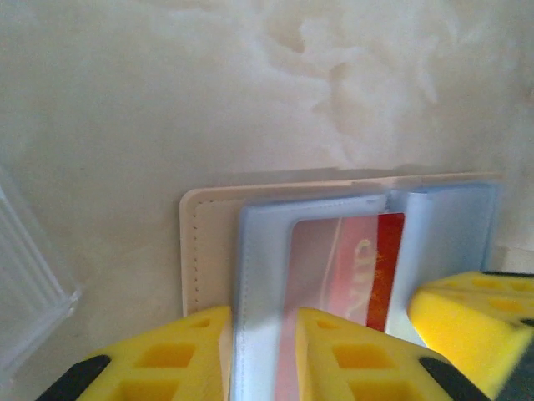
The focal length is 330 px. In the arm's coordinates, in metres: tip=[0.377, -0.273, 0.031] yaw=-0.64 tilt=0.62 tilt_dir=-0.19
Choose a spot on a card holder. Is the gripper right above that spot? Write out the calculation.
Card holder: pixel (206, 251)
Where the gripper would land: (255, 315)
Offset right in the image ≈ -0.011 m
Offset up in the image ≈ 0.020 m
Image right, in the arm's axes = (cos(yaw), sin(yaw)) = (cos(-0.64), sin(-0.64)) = (0.802, -0.597)
Image up, in the arm's axes = (-sin(yaw), cos(yaw)) = (0.597, 0.802)
Move = offset right · image right + offset up · image up = -0.011 · (0.802, -0.597) + 0.020 · (0.597, 0.802) = (0.003, 0.023) m
Target = tip + move = (0.377, -0.273) + (0.003, 0.023) = (0.380, -0.250) m
Length of the move = √(0.003² + 0.023²) = 0.023 m
Lined up (within 0.02 m)? 0.023 ≥ 0.02, so no
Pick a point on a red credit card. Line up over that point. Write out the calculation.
Red credit card: pixel (385, 267)
Where the gripper would land: (255, 315)
Offset right in the image ≈ 0.055 m
Offset up in the image ≈ 0.005 m
Image right, in the arm's axes = (cos(yaw), sin(yaw)) = (cos(-0.64), sin(-0.64)) = (0.802, -0.597)
Image up, in the arm's axes = (-sin(yaw), cos(yaw)) = (0.597, 0.802)
Move = offset right · image right + offset up · image up = 0.055 · (0.802, -0.597) + 0.005 · (0.597, 0.802) = (0.047, -0.029) m
Target = tip + move = (0.377, -0.273) + (0.047, -0.029) = (0.424, -0.302) m
Length of the move = √(0.047² + (-0.029)²) = 0.055 m
Lined up to begin with (within 0.02 m)? 0.055 ≥ 0.02, so no
